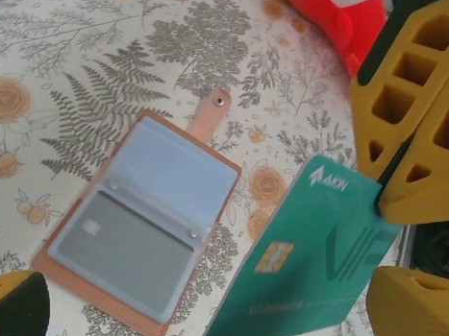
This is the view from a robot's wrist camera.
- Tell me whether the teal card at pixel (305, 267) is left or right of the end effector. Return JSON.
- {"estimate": "right"}
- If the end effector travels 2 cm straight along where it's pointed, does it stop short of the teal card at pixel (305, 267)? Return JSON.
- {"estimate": false}
